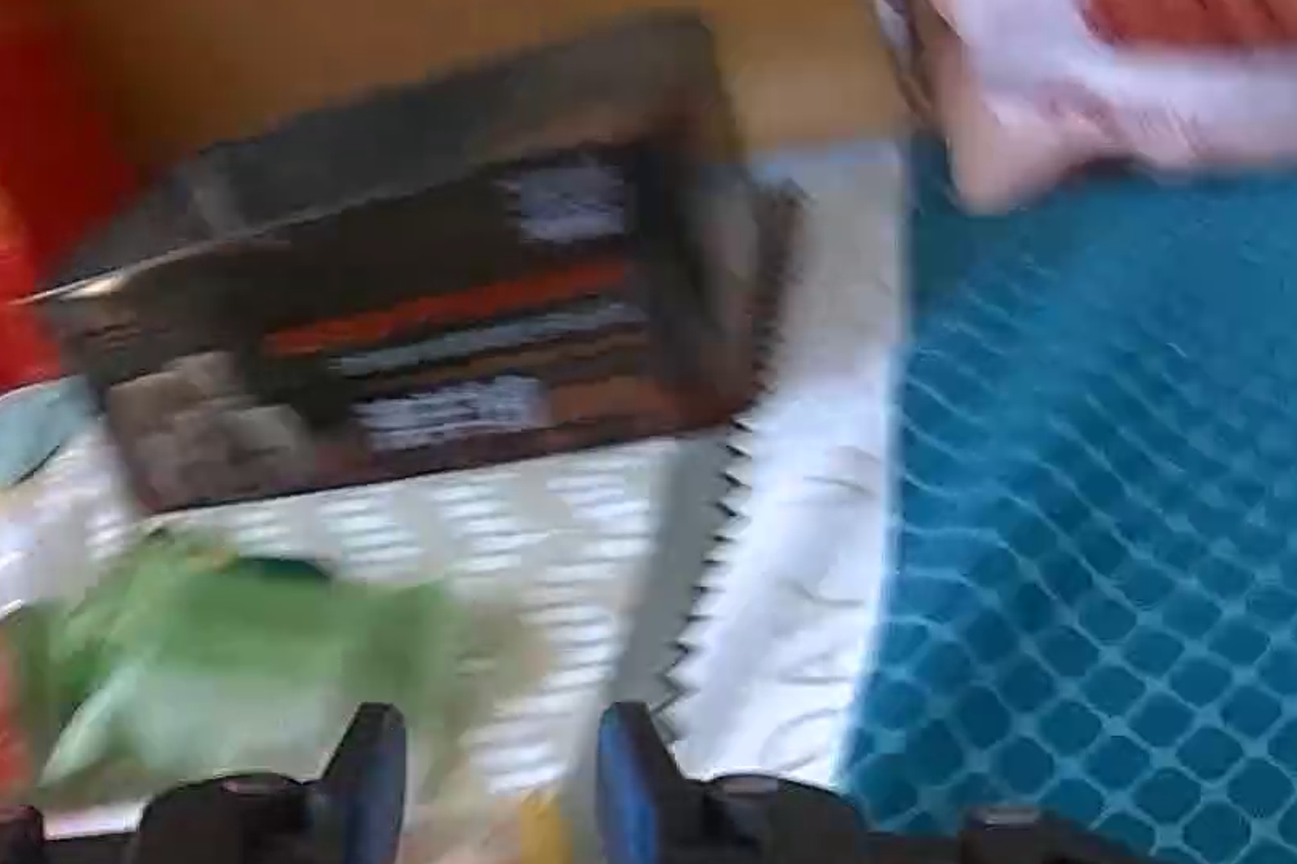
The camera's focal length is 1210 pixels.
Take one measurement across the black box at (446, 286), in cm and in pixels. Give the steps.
Real size ≈ 24.5 cm
Edges: (95, 387), (782, 190)
Size in the image = √((782 - 95)² + (387 - 190)²) = 715 px
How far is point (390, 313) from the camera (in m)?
0.327
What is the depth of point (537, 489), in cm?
30.9
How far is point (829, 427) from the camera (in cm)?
27.9
